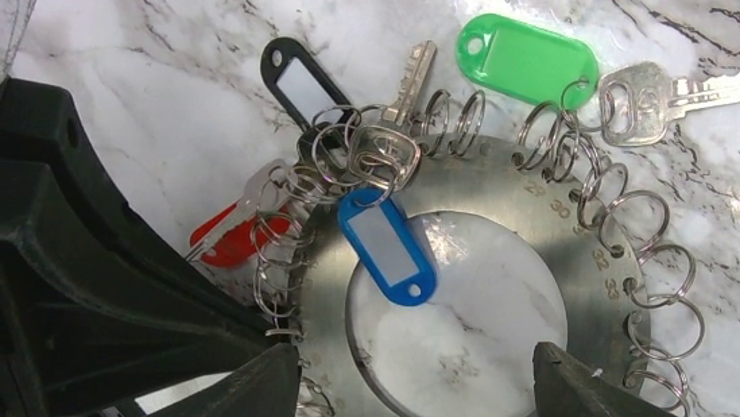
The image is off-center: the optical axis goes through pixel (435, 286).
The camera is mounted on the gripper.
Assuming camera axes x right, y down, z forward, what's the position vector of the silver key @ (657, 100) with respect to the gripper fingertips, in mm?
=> (76, -78, 16)
